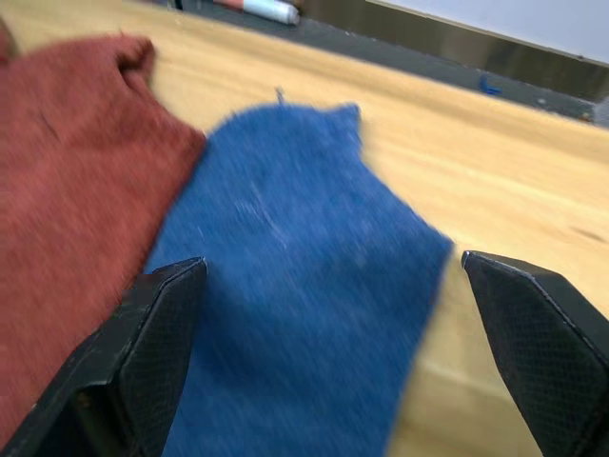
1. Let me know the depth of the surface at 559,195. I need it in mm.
138 millimeters.
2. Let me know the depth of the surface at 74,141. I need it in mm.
136 millimeters.
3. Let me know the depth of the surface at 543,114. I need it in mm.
156 millimeters.
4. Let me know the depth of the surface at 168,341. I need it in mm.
75 millimeters.
